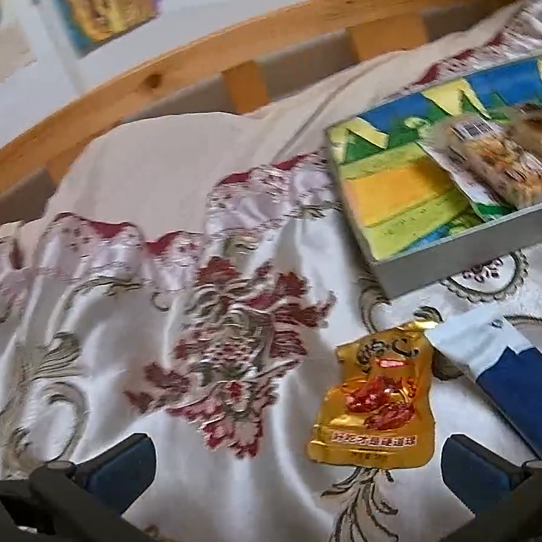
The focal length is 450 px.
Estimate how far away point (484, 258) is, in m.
0.289
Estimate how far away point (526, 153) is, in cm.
28.4
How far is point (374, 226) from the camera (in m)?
0.366
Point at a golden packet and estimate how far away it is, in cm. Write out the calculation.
Location: (377, 418)
Edges: (326, 394), (428, 395)
Apparent size = √((428 − 326)² + (395 − 394)²) = 102 px
Physical size ≈ 5.6 cm
Depth = focal length × physical size ÷ apparent size = 450 × 5.6 ÷ 102 = 24.7 cm
